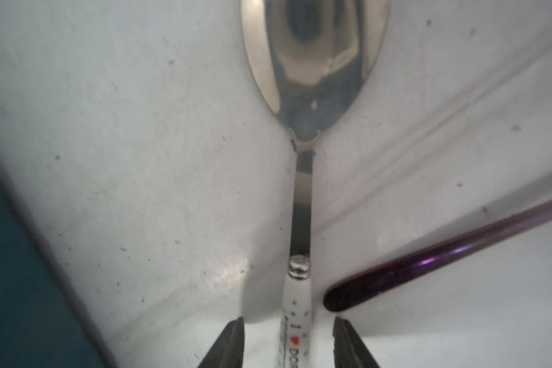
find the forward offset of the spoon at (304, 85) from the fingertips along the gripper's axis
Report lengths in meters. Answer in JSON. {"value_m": 0.010}
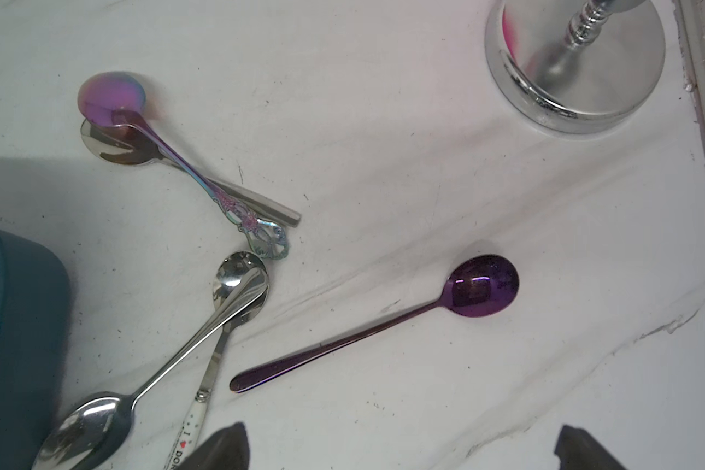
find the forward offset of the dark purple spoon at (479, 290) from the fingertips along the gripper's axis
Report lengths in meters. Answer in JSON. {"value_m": 0.149}
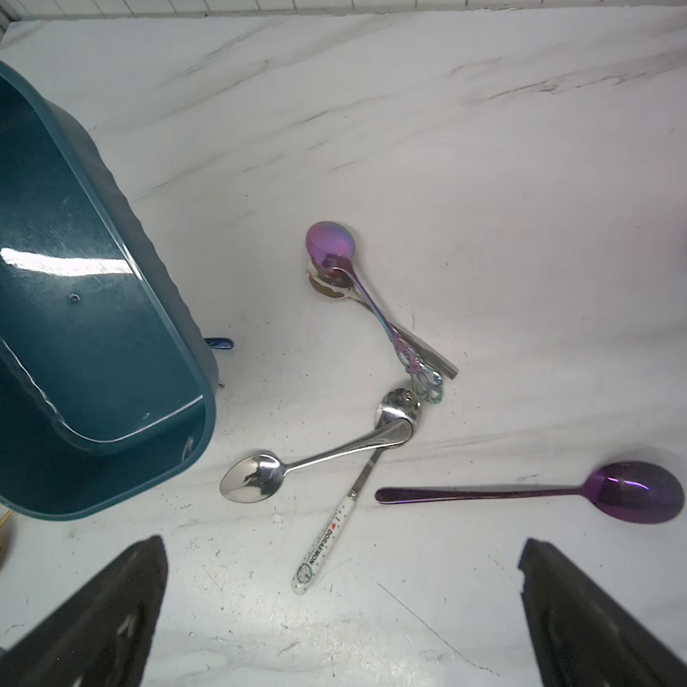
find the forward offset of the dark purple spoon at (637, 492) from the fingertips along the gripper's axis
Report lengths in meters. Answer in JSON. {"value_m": 0.129}
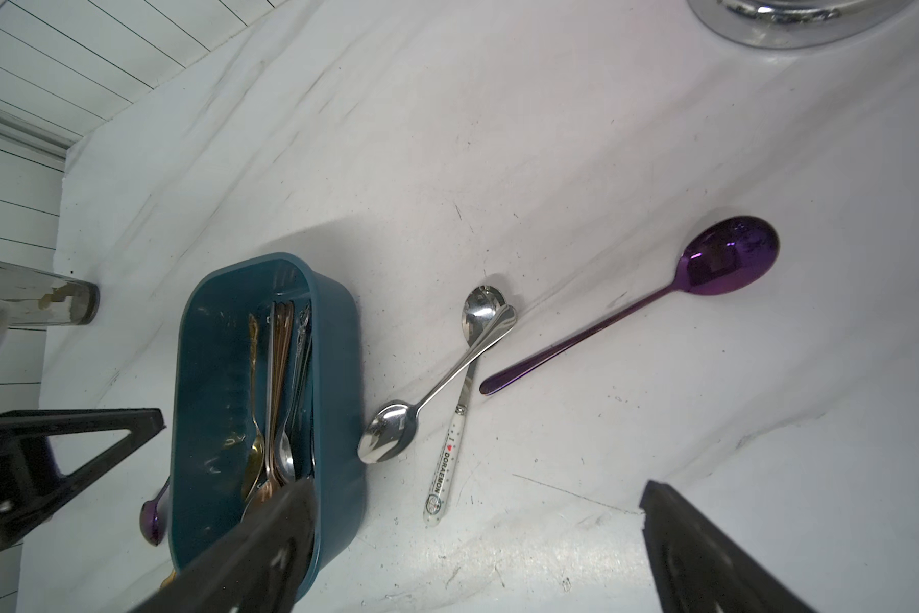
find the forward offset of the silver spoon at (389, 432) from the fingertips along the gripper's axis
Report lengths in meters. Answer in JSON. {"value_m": 0.139}
